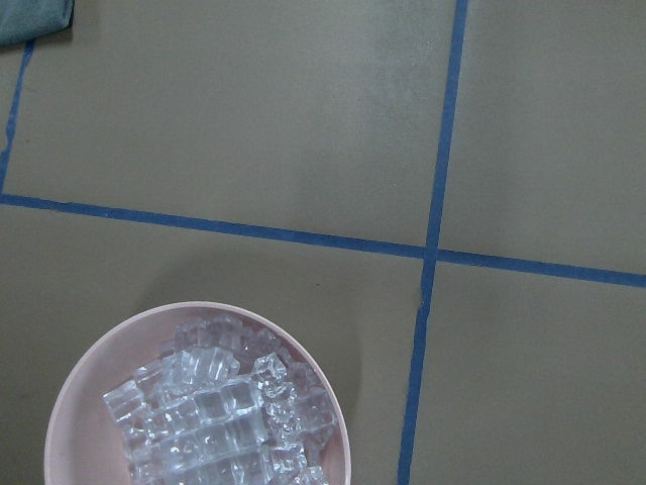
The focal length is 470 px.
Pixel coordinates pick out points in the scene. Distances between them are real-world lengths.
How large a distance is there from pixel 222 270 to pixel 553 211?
0.283 metres

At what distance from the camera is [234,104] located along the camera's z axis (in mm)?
423

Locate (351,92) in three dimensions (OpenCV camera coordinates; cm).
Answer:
(2.4, -13.1, 41.2)

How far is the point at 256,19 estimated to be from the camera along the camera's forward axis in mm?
430

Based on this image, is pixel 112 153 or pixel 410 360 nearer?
pixel 410 360

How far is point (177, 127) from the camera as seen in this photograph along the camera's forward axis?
427mm

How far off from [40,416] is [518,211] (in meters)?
0.450

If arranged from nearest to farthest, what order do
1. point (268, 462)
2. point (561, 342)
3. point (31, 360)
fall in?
point (268, 462)
point (561, 342)
point (31, 360)

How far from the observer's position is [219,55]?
43.0 centimetres

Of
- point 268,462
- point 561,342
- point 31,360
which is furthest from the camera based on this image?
point 31,360

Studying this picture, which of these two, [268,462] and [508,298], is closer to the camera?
[268,462]

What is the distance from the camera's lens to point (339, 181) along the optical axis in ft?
1.328

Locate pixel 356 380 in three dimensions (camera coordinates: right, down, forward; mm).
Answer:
(27, 115, 385)

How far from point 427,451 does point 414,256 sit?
157 mm

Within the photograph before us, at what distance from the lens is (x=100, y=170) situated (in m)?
0.431

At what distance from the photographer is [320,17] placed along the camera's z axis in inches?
16.65

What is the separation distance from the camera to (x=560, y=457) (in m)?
0.362

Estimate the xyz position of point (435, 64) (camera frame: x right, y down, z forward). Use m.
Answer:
(0.097, -0.154, 0.406)

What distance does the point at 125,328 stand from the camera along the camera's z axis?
0.312m

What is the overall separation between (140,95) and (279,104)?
132mm

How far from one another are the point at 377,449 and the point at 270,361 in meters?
0.123

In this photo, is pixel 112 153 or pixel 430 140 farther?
pixel 112 153

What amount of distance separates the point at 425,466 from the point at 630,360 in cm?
18.1
